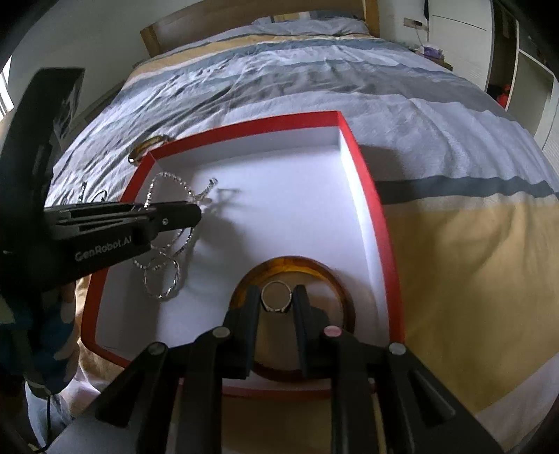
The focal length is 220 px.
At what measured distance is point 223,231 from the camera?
0.544 feet

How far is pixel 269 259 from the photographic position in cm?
14.6

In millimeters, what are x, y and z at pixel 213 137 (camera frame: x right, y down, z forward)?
(-63, -97, 192)

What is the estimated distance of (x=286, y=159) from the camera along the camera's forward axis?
0.195 m

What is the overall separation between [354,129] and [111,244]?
0.237 m

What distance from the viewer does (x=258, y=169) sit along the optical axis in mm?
195

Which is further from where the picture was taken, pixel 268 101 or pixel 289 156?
pixel 268 101

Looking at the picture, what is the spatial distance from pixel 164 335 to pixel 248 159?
175 millimetres

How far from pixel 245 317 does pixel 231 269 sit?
0.203 feet

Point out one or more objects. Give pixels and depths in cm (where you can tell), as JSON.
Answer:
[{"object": "amber bangle", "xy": [328, 279]}, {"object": "ring", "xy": [277, 297]}, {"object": "silver chain", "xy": [165, 250]}, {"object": "red box", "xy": [363, 196], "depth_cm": 13.5}]

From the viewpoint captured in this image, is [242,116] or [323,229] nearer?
[323,229]

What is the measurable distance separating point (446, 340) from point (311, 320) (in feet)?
0.316

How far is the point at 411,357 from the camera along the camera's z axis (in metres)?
0.060

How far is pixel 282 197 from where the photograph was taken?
0.172 m

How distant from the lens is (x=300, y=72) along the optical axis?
1.118ft

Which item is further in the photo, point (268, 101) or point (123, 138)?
point (123, 138)

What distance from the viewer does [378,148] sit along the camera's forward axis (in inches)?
7.13

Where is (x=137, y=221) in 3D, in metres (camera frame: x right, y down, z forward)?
(-0.070, -0.007, 0.092)
